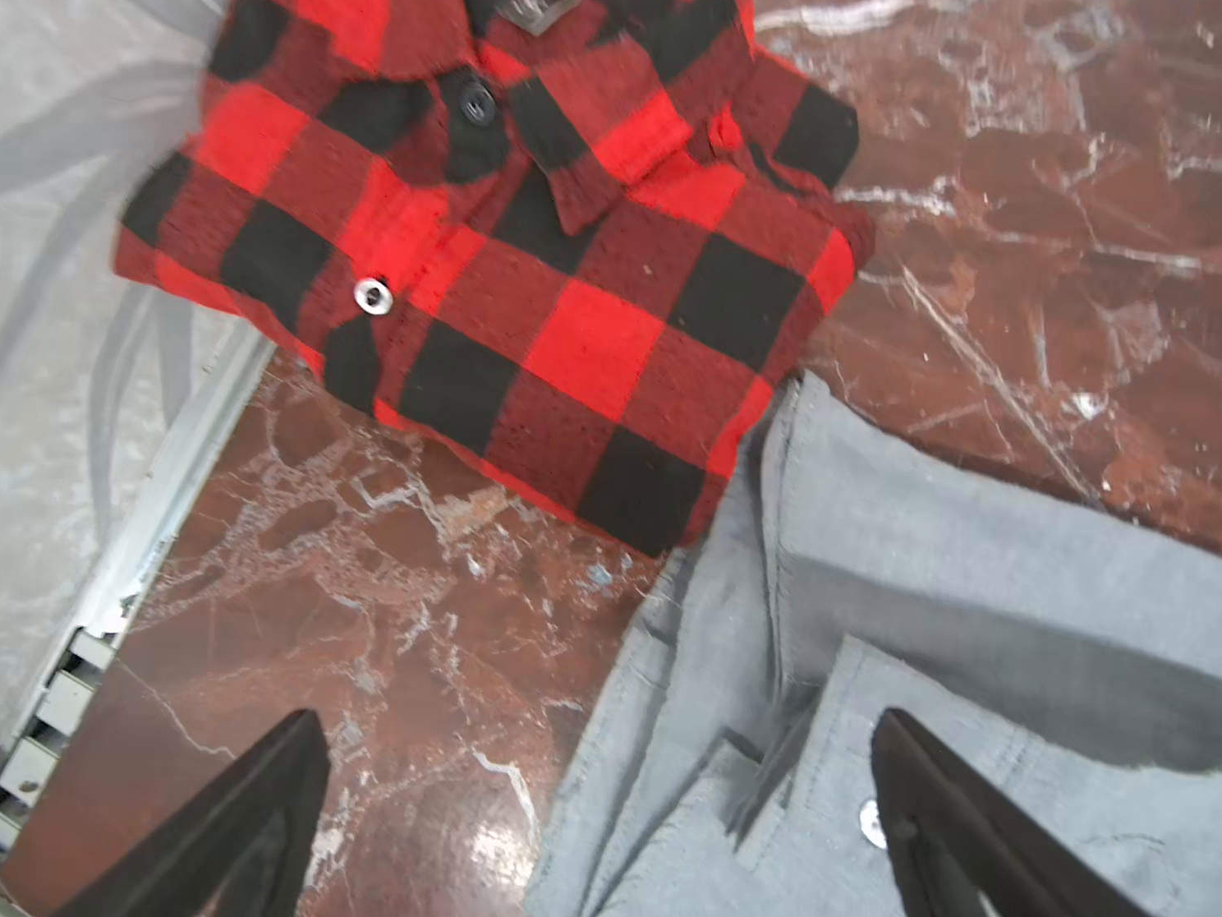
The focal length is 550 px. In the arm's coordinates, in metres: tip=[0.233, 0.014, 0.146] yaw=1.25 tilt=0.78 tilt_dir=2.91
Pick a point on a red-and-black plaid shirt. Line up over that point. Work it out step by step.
Red-and-black plaid shirt: at (495, 264)
Where the gripper would land: (623, 677)
Error right in the picture ~ -0.042 m
Error up in the picture ~ 0.137 m
Picture right, in the arm's axes = (cos(yaw), sin(yaw)) = (cos(1.25), sin(1.25)) = (0.315, 0.949)
Picture up, in the arm's axes = (-sin(yaw), cos(yaw)) = (-0.949, 0.315)
Move = error right * picture right + error up * picture up = -0.042 * (0.315, 0.949) + 0.137 * (-0.949, 0.315) = (-0.143, 0.003) m
Goal = tip + move = (0.233, 0.014) + (-0.143, 0.003) = (0.090, 0.017) m
Distance to move = sqrt((-0.143)**2 + 0.003**2) = 0.143 m
Lined up before moving (within 0.02 m)? 0.143 >= 0.02, so no
